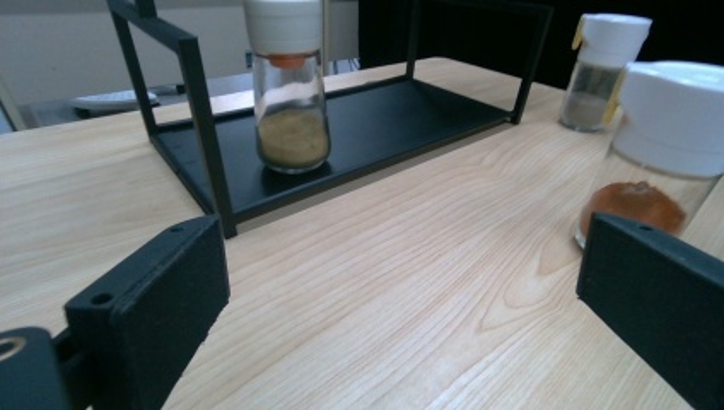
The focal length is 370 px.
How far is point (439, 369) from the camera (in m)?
0.191
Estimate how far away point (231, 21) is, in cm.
147.7
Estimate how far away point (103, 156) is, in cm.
36.2
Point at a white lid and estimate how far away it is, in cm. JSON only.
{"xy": [670, 134], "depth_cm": 20.8}
